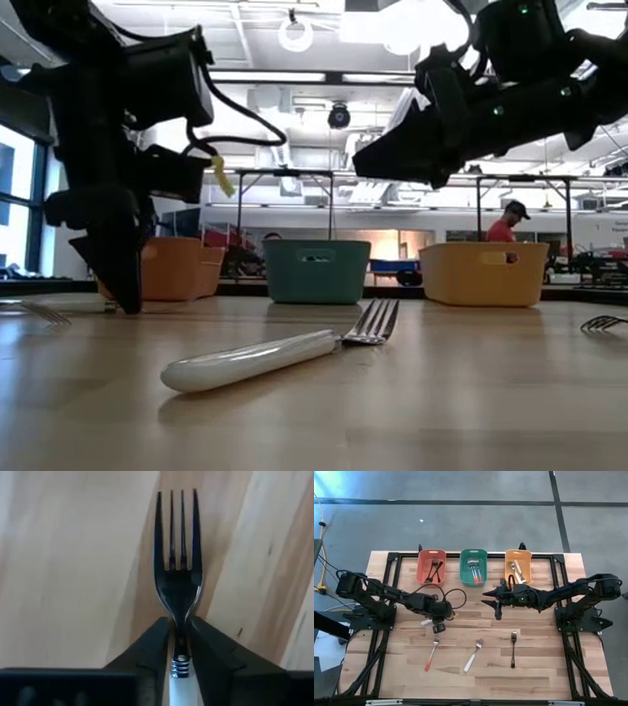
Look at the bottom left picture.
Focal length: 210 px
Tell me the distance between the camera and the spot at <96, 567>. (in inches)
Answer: 4.0
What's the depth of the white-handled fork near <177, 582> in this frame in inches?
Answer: 3.6
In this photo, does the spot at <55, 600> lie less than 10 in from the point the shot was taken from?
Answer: yep
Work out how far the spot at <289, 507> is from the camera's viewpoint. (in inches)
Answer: 3.6
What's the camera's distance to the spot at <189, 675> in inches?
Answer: 3.8
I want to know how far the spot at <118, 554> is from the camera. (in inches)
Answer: 3.9
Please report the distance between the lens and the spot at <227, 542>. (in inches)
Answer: 3.8
